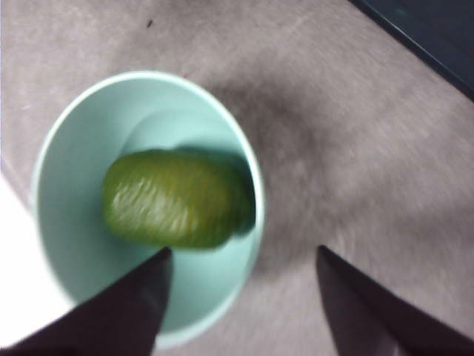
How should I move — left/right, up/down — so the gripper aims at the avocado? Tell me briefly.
Go 3.3 centimetres left and 0.7 centimetres up.
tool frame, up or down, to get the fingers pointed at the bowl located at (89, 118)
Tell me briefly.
It's up in the gripper's frame.
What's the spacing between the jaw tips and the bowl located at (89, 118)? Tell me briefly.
That's about 10.9 centimetres.
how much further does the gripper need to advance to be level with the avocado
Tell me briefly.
Looks like 3.4 centimetres.
